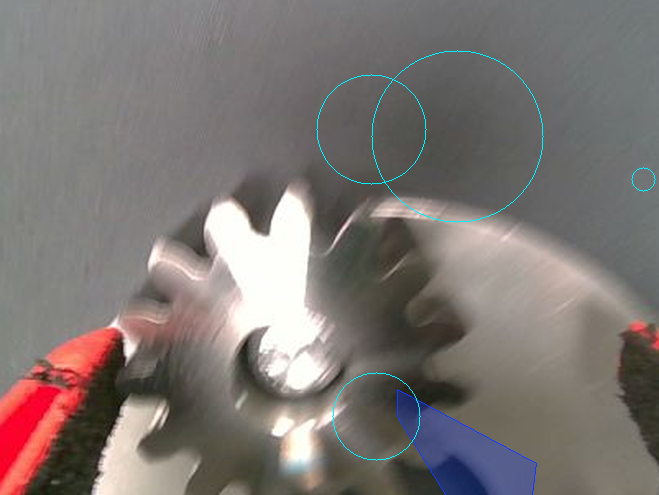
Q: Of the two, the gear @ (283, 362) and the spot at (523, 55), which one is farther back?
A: spot at (523, 55)
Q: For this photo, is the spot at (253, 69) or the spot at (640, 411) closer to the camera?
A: spot at (640, 411)
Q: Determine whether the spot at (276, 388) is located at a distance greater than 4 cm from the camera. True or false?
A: True
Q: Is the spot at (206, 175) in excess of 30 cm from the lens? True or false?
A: False
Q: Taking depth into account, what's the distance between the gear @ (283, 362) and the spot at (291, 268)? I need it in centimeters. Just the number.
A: 1.3
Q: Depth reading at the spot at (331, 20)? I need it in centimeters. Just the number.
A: 12.1
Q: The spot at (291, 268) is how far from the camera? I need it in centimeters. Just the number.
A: 8.5
